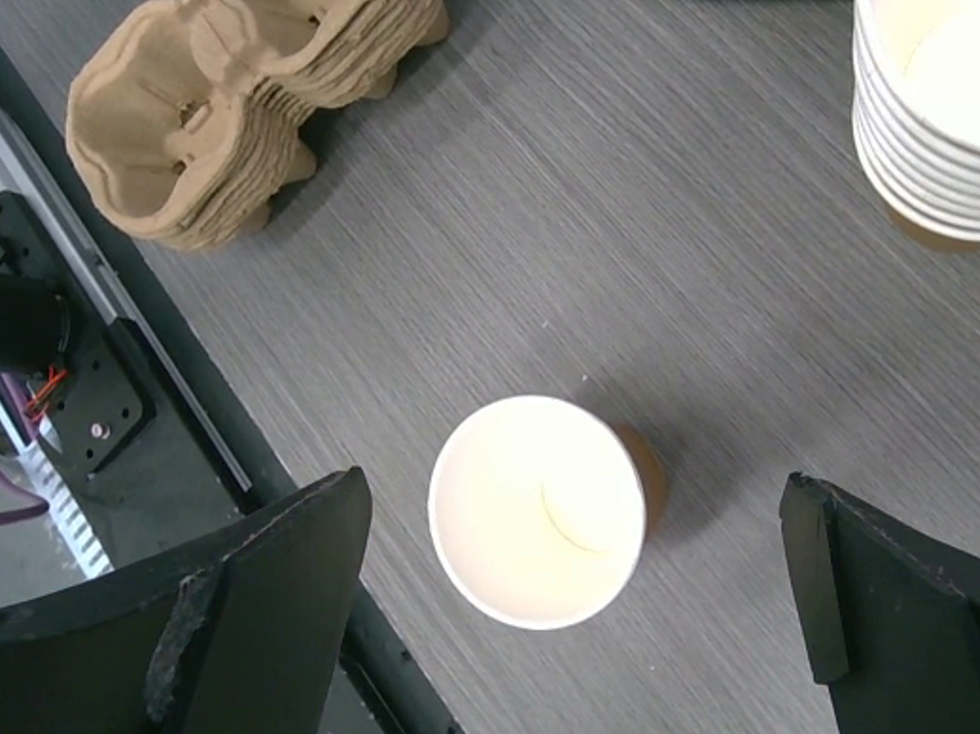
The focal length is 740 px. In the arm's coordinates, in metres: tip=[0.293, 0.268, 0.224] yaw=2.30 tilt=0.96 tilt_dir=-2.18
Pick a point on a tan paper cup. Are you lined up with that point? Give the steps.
Tan paper cup: at (545, 500)
Going straight down, the gripper lands at: (723, 465)
Error right in the picture ≈ -0.086 m
Error up in the picture ≈ -0.018 m
Picture right, in the arm's axes = (cos(yaw), sin(yaw)) = (cos(2.30), sin(2.30)) = (-0.666, 0.746)
Picture up, in the arm's axes = (-sin(yaw), cos(yaw)) = (-0.746, -0.666)
Move = error right · picture right + error up · picture up = -0.086 · (-0.666, 0.746) + (-0.018) · (-0.746, -0.666) = (0.071, -0.052) m
Goal = tip + move = (0.293, 0.268) + (0.071, -0.052) = (0.364, 0.216) m
Distance to move = √(0.071² + (-0.052)²) = 0.088 m
Lined up (within 0.02 m)? 0.088 ≥ 0.02, so no
